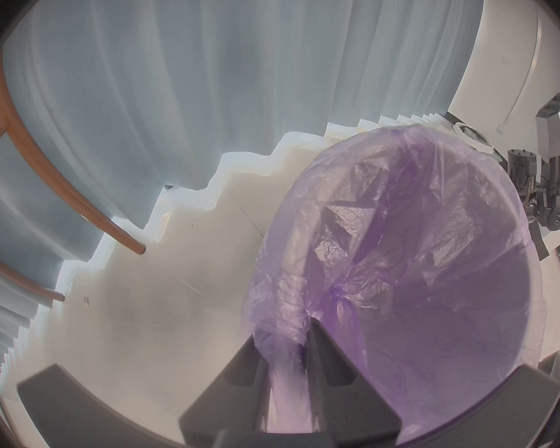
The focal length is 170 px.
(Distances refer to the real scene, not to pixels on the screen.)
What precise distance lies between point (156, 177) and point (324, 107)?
54.7cm

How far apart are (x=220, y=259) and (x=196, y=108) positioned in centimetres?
33.4

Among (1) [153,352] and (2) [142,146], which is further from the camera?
(2) [142,146]

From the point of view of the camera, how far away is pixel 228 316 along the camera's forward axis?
0.30 meters

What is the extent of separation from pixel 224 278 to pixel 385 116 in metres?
1.01

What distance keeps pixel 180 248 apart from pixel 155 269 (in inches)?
3.30

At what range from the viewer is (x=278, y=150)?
574 millimetres

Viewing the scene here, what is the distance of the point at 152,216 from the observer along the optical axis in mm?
429

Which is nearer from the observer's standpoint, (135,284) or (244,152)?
(135,284)

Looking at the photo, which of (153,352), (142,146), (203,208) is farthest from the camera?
(203,208)

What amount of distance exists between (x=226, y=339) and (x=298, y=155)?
0.56 metres

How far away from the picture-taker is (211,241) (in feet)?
1.29

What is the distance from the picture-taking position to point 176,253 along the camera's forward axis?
376 mm

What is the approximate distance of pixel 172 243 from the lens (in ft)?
1.28

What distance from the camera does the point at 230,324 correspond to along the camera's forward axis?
11.54 inches

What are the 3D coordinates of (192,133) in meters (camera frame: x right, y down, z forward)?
(-0.189, -0.197, 0.321)

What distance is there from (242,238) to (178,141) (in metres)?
0.26

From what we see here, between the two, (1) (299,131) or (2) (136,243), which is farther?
(1) (299,131)

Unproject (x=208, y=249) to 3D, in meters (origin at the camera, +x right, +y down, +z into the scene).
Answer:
(-0.168, 0.059, 0.380)

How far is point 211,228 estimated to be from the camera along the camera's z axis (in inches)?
16.22

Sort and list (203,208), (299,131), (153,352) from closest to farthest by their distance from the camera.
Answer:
(153,352)
(203,208)
(299,131)

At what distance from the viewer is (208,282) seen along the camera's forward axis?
33.8 cm

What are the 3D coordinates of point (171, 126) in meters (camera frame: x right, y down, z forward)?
(-0.220, -0.199, 0.283)
